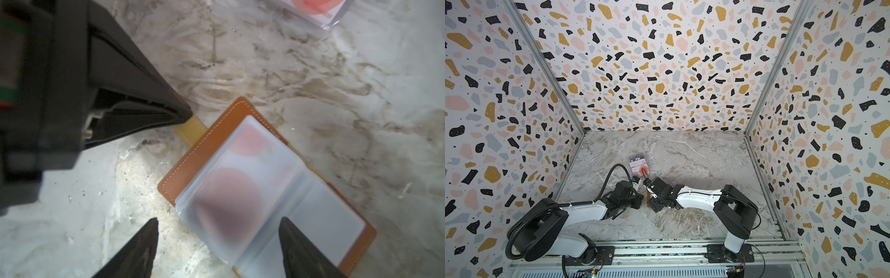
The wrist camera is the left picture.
Prompt: Looking at the gripper, is the card holder @ [190, 166] off to its left or its right? Return JSON.
Response: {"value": "left"}

Prompt: What distance along the pointing axis separates the jaws from the card holder @ [190, 166]? (in metres) Return JSON.
Response: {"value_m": 0.045}

Prompt: Compute the up-down displacement of the card holder @ [190, 166] from the gripper's pointing axis in the gripper's frame. (in metres) Return JSON. Use signs: + is down.
Response: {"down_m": -0.009}

